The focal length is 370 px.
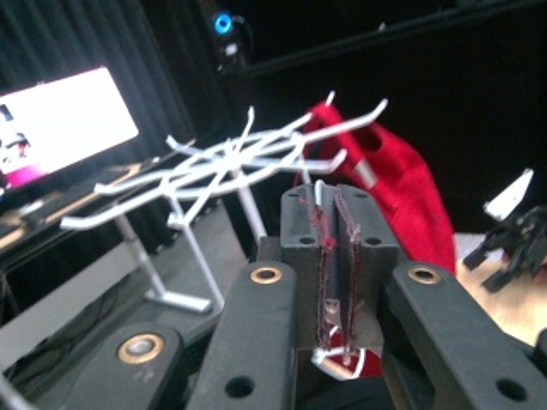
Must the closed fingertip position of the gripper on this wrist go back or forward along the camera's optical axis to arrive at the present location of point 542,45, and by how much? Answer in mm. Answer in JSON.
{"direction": "forward", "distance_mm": 924}

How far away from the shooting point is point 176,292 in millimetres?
2082

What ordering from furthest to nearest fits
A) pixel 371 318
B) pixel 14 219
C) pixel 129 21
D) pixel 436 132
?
pixel 129 21, pixel 14 219, pixel 436 132, pixel 371 318

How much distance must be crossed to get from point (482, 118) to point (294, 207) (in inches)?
52.85

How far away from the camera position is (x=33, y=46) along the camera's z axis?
1.97 metres

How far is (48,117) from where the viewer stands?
5.208 ft

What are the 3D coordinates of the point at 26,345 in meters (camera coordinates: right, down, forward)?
(-1.010, 0.578, 1.550)

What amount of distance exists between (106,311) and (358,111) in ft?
5.66

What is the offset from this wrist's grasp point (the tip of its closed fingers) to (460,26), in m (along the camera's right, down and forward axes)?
(0.563, -0.558, 1.000)

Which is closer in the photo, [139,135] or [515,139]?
[515,139]

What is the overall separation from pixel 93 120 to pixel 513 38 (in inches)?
65.03

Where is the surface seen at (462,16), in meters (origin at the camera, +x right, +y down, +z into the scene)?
(0.564, -0.564, 1.077)

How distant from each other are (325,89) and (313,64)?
105 mm

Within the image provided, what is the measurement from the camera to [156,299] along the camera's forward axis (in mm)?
2039

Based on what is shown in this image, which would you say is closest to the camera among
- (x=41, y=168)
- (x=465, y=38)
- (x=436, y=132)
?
(x=465, y=38)

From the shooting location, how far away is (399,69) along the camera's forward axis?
4.136 feet

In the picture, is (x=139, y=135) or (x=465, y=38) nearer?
(x=465, y=38)

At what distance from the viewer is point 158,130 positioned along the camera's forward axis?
102.15 inches

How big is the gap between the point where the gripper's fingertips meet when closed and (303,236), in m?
0.03

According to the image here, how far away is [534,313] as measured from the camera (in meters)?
0.53

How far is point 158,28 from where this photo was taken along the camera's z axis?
156.7cm

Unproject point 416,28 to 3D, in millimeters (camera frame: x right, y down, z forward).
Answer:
(450, -558, 1145)

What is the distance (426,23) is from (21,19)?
1961 mm

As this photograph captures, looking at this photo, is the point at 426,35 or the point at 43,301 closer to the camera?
the point at 426,35

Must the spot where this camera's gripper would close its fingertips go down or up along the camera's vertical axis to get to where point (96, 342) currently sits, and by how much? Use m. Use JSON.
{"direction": "down", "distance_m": 0.681}

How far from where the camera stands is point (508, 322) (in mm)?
529

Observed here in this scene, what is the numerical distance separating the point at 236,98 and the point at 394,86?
68.6 cm
